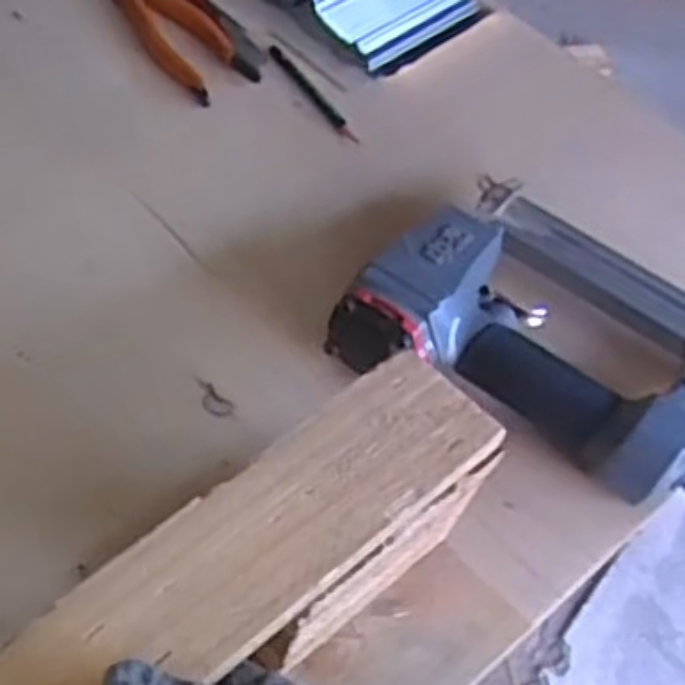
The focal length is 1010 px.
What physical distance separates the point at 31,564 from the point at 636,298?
37.8cm

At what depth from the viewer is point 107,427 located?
0.545 meters

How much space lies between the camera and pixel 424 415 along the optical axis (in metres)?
0.441

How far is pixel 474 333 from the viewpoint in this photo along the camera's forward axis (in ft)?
1.882

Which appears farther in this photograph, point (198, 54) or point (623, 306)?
point (198, 54)

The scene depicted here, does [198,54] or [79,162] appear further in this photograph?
[198,54]

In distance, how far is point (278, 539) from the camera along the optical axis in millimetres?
391

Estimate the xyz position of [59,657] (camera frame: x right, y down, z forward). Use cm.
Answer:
(-10.1, 11.3, 34.1)

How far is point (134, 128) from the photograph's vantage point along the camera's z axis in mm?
675

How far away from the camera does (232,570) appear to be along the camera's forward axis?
0.380 metres

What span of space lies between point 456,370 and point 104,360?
0.199 metres

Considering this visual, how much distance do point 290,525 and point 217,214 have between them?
1.006ft

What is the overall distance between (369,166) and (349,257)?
75 millimetres

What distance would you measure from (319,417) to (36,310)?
234 mm

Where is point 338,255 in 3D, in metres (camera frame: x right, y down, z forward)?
(-0.005, -0.053, 0.653)

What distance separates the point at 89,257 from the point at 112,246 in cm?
1.7

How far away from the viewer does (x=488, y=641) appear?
1.619ft

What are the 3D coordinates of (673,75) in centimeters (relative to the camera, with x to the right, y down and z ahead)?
(51.1, -41.2, 179.4)

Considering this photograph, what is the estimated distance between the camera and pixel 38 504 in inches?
19.95

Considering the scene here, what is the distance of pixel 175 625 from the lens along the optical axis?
0.361 m
